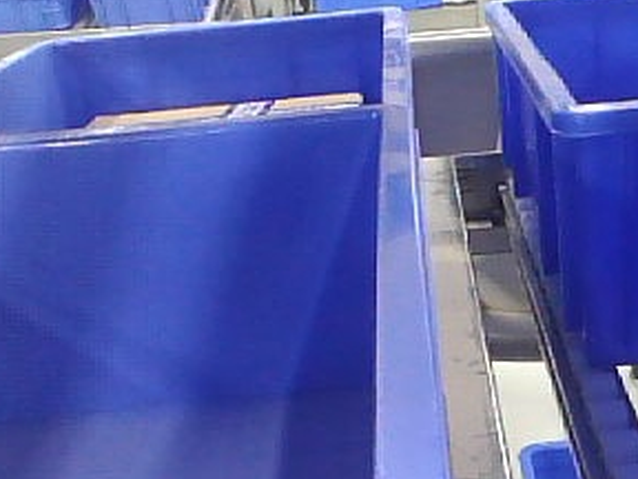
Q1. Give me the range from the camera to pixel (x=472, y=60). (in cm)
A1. Approx. 114 centimetres

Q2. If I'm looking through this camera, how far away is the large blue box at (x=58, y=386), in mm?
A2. Approx. 661 millimetres

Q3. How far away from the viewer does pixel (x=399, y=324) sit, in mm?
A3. Approx. 354 millimetres

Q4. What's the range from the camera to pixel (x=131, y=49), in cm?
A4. Approx. 104 centimetres

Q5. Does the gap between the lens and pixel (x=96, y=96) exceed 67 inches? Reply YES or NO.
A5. NO

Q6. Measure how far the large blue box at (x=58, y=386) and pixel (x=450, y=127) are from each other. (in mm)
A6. Approx. 609 millimetres

